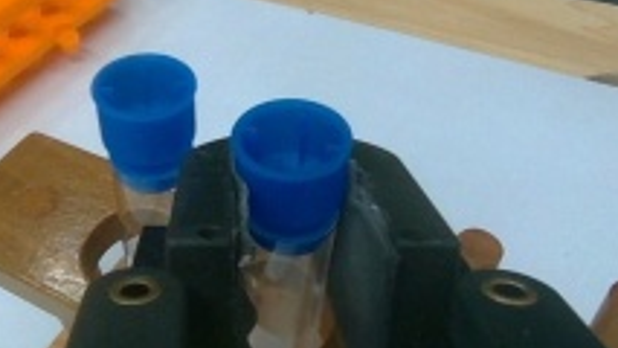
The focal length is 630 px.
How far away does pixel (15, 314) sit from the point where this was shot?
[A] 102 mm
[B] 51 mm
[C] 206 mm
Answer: C
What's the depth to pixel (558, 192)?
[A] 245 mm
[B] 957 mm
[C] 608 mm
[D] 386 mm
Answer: A
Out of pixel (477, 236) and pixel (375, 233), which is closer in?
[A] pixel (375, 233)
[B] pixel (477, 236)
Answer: A
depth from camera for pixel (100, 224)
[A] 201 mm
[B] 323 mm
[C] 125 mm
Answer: C
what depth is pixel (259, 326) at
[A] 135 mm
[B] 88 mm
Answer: B
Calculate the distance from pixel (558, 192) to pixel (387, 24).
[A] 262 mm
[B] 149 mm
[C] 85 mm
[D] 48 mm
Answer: B
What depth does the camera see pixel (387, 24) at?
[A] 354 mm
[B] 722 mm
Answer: A
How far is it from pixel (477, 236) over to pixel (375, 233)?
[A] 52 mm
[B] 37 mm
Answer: A
